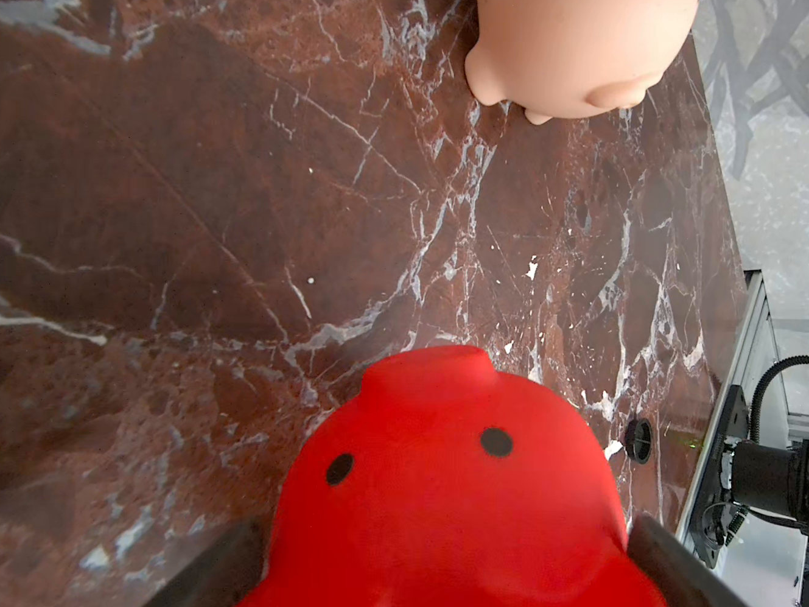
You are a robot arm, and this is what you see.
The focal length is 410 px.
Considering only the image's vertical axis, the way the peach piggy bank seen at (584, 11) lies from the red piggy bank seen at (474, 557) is up.
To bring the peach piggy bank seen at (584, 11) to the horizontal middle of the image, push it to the left.
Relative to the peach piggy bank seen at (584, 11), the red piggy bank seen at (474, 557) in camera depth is closer.
